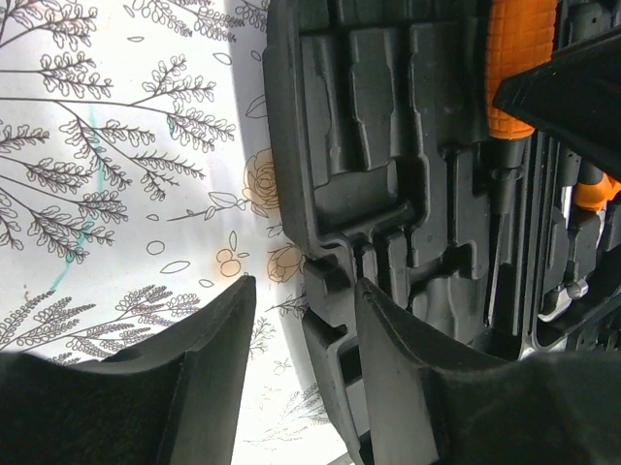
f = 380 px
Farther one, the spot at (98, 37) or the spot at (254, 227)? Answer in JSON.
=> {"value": "spot at (254, 227)"}
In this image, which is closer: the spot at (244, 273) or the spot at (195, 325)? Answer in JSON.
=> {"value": "spot at (195, 325)"}
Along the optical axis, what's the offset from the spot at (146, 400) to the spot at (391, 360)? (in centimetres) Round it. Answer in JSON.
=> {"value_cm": 3}
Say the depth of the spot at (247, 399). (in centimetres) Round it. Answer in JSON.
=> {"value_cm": 18}
